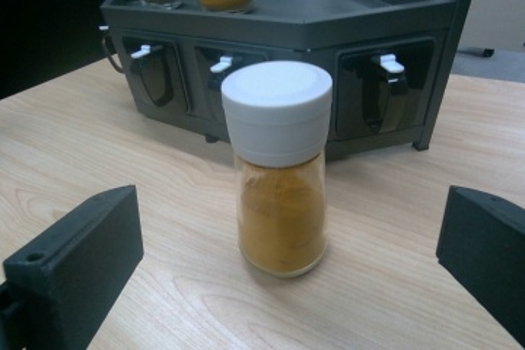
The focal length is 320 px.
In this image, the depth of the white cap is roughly 159 mm.
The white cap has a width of 55 mm.
